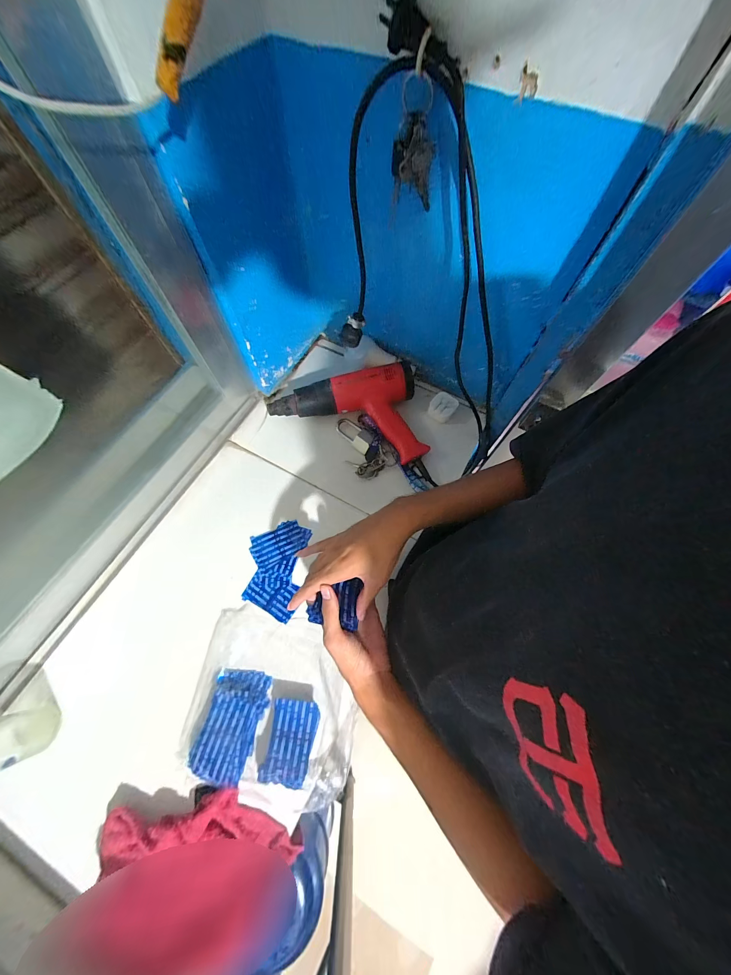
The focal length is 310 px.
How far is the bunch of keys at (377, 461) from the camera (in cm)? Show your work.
Opposite edges: (354, 473), (394, 455)
Physical size ≈ 8.0 cm
Size in the image = √((394 - 354)² + (473 - 455)²) = 44 px
Depth = focal length · physical size / size in the image = 310 · 8.0 / 44 = 56.4 cm
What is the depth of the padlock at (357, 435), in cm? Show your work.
Opposite edges: (339, 420), (370, 448)
Physical size ≈ 7.9 cm
Size in the image = √((370 - 339)² + (448 - 420)²) = 42 px
Depth = focal length · physical size / size in the image = 310 · 7.9 / 42 = 58.3 cm
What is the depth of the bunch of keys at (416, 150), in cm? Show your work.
Opposite edges: (409, 73), (396, 203)
Physical size ≈ 14.4 cm
Size in the image = √((409 - 396)² + (203 - 73)²) = 131 px
Depth = focal length · physical size / size in the image = 310 · 14.4 / 131 = 34.1 cm
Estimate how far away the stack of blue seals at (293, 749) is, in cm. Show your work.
Opposite edges: (302, 699), (283, 787)
Physical size ≈ 11.7 cm
Size in the image = √((302 - 283)² + (787 - 699)²) = 90 px
Depth = focal length · physical size / size in the image = 310 · 11.7 / 90 = 40.3 cm
